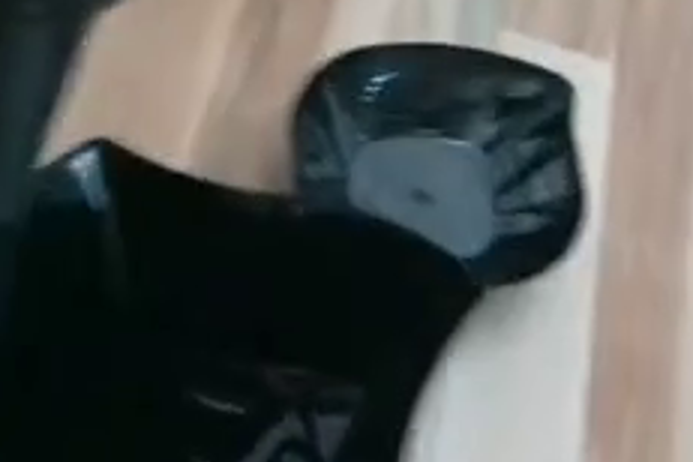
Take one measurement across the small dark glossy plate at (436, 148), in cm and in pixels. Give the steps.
True size ≈ 9.1 cm
Edge pixels: (307, 84), (583, 208)
Size in pixels = √((583 - 307)² + (208 - 84)²) = 303 px
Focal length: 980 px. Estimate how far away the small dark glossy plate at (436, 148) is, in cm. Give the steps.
Distance = focal length × true size / size in pixels = 980 × 9.1 / 303 = 29.4 cm
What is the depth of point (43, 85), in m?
0.167
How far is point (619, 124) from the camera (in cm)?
34.4
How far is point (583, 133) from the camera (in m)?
0.338
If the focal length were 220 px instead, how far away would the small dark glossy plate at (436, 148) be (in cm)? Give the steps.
Distance = focal length × true size / size in pixels = 220 × 9.1 / 303 = 6.6 cm
